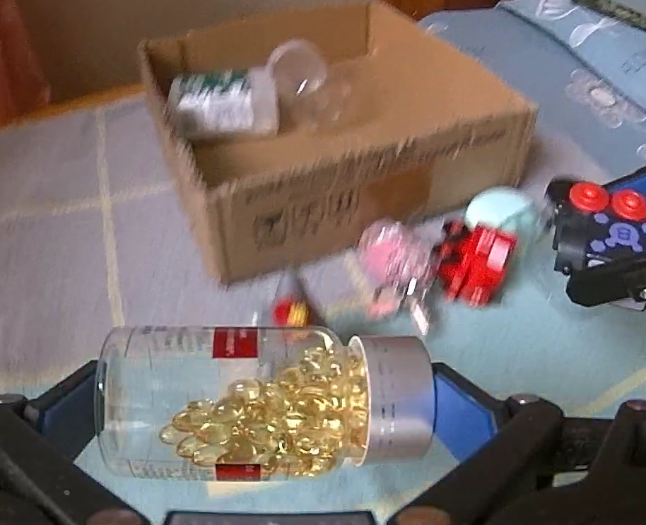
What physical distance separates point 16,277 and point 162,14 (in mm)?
771

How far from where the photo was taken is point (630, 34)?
765mm

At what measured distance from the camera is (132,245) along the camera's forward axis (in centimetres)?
34.9

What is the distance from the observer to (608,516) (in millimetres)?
59

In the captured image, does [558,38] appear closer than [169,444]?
No

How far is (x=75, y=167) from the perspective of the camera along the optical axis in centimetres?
40.4

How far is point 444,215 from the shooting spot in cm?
38.2

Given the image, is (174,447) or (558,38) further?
(558,38)

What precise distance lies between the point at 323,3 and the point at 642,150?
0.71 meters

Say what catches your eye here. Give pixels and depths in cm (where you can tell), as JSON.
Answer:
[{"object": "clear capsule bottle", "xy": [247, 402]}, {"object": "cardboard box", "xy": [367, 193], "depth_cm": 32.4}, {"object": "clear cup", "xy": [300, 73]}, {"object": "red toy", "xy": [477, 257], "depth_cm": 31.9}, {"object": "blue-grey tablecloth", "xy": [28, 208], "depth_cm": 36.5}, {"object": "green-labelled bottle", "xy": [219, 102], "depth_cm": 37.8}]

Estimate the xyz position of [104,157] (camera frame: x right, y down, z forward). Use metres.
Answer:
(-0.185, -0.089, 0.415)

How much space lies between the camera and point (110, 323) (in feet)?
1.00

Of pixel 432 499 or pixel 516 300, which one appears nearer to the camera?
pixel 432 499

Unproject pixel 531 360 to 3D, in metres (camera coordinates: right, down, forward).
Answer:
(0.127, 0.059, 0.300)

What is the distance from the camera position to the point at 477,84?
1.322 feet

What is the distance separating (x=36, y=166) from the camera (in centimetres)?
40.1

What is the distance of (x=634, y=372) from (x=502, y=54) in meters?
0.68

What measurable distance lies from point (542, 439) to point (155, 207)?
0.35 meters
